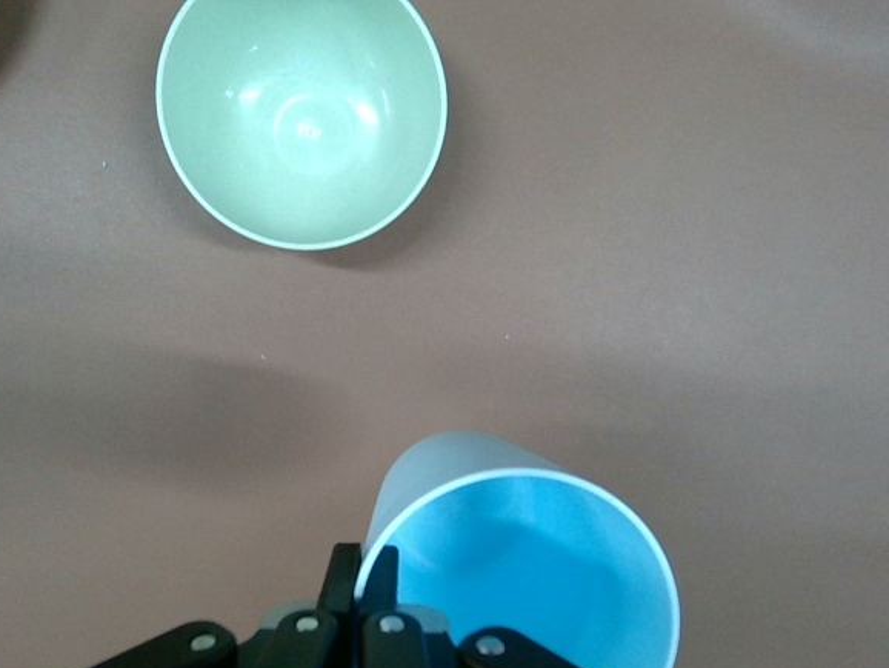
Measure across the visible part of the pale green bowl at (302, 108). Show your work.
Physical span ≈ 13.2 cm
Opposite edges: (159, 124), (445, 124)
Span in pixels = 445 - 159 = 286 px
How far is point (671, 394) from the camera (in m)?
0.37
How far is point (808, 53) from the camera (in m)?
0.34
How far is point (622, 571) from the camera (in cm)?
15.3
